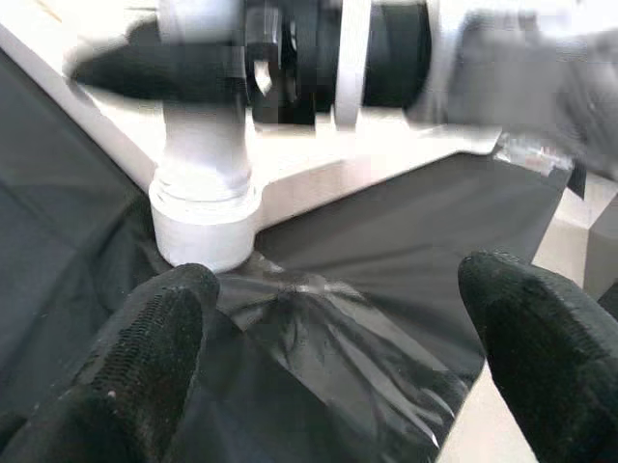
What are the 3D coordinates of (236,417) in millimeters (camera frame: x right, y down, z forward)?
(-32, 79, 165)

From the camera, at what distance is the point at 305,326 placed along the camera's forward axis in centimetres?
20.7

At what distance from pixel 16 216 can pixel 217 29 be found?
0.603 ft

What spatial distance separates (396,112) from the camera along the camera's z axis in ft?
0.491

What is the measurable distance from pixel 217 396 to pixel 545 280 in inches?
5.62

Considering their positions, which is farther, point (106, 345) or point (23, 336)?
point (23, 336)

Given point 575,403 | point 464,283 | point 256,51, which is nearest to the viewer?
point 575,403

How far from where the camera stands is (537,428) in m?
0.069

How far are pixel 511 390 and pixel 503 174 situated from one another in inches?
15.81

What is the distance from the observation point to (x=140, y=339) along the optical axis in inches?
2.64

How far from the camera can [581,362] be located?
0.060 meters

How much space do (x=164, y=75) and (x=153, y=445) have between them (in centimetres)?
11.3

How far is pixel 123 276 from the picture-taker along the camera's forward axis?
0.676 ft

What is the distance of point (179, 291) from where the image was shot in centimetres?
7.9

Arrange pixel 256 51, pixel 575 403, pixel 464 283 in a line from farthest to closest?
pixel 256 51 > pixel 464 283 > pixel 575 403

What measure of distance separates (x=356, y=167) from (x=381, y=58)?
0.576 feet

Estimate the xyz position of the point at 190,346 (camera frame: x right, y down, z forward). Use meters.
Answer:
(-0.024, 0.023, 0.078)

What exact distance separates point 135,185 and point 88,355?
8.89 inches

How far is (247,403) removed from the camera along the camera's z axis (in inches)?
6.70

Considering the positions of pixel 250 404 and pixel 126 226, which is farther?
pixel 126 226

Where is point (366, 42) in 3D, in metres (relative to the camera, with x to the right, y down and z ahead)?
(0.018, -0.062, 0.128)

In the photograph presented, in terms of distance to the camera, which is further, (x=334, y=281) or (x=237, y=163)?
(x=334, y=281)

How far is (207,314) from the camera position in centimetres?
8.9
